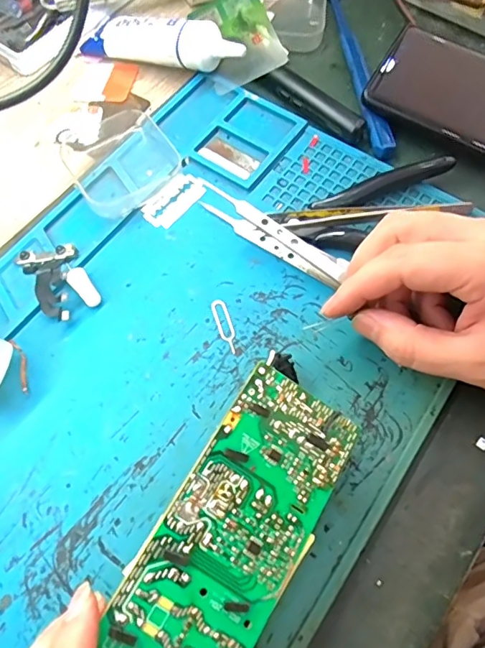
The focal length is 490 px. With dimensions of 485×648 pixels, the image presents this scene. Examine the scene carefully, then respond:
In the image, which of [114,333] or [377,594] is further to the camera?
[114,333]

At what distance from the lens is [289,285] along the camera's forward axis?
0.929 ft

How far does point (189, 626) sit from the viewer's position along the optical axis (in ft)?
0.62

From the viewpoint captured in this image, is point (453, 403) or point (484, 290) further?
point (453, 403)

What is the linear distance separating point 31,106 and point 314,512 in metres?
0.33

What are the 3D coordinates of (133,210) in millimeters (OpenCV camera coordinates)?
(-67, -69, 301)

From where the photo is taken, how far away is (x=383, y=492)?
0.23m

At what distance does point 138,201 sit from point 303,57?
0.18 m

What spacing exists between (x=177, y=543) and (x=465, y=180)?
0.903 feet

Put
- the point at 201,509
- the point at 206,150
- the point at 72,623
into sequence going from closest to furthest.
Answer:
the point at 72,623, the point at 201,509, the point at 206,150

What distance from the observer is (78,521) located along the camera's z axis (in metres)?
0.23

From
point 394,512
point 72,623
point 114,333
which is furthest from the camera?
point 114,333

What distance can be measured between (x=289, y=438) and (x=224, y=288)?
102 mm

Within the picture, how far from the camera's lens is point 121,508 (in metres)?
0.23

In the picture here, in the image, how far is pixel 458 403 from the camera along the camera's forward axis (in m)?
0.26

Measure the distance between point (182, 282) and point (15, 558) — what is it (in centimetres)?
16.0

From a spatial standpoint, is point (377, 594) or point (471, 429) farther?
point (471, 429)

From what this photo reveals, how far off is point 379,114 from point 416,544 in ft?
0.84

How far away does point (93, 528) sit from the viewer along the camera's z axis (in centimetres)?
23.1

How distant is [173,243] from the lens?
297mm

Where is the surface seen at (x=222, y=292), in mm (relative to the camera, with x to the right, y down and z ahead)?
(-11, -18, 282)

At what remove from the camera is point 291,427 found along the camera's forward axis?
0.22 meters

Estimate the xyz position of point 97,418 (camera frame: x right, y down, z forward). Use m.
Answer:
(-0.074, 0.048, 0.252)
